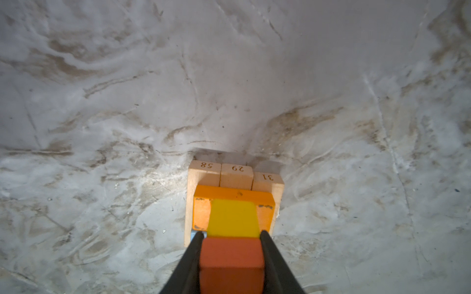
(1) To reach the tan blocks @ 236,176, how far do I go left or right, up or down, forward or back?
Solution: 5 millimetres to the right; 13 millimetres up; 40 millimetres forward.
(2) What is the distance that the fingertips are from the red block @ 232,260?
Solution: 20 millimetres.
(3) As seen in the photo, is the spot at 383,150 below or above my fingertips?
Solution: Above.
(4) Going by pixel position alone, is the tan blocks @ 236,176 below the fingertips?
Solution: No.
